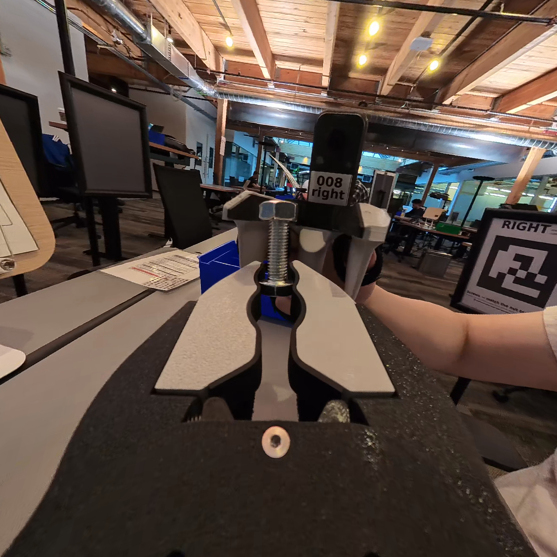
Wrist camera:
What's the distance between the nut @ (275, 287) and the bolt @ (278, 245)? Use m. about 0.02 m
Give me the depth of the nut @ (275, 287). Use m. about 0.11 m
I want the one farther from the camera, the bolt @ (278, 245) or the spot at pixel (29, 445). the spot at pixel (29, 445)
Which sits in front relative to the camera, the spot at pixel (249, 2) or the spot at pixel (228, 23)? the spot at pixel (249, 2)
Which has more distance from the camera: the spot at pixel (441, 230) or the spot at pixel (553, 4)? the spot at pixel (441, 230)
